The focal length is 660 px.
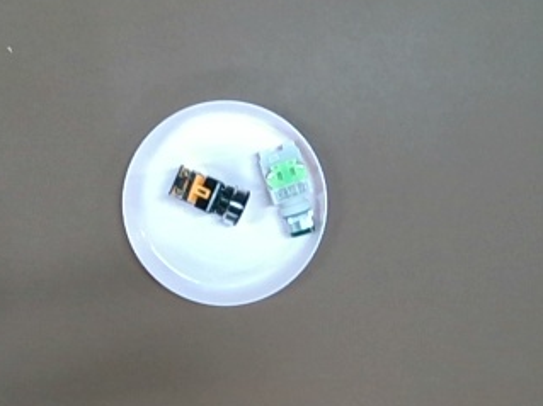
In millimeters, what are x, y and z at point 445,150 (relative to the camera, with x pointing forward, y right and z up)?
(623, 157, 46)

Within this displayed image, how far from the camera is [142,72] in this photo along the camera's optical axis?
59.9 cm

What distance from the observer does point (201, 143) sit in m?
0.601

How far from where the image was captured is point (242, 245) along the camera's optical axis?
0.611m

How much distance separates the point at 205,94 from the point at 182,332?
0.729 ft

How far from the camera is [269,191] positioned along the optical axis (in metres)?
0.593

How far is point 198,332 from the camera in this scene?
24.39 inches

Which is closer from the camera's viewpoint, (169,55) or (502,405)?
(169,55)

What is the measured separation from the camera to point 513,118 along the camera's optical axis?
2.050ft

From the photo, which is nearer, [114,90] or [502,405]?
[114,90]

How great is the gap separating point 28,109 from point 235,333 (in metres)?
0.282

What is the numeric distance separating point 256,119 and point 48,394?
331 mm

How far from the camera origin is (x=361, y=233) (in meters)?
0.623

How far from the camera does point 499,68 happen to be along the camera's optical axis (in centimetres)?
62.1

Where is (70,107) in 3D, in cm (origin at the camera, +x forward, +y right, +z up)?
(59.7, -18.2, 8.5)

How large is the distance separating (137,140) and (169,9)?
117 millimetres

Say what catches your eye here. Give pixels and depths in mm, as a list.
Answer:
- orange switch (206, 194): 574 mm
- white plate (228, 272): 612 mm
